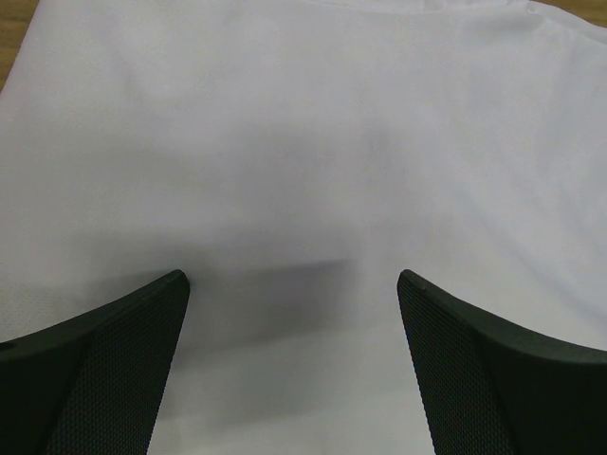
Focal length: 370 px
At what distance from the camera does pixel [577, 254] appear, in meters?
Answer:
0.208 m
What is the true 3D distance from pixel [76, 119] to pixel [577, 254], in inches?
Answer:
10.1 in
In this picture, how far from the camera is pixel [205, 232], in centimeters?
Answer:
15.4 cm
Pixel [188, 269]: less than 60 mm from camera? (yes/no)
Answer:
no
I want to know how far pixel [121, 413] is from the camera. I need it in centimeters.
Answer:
9.7 cm
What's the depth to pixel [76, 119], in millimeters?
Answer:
138 mm
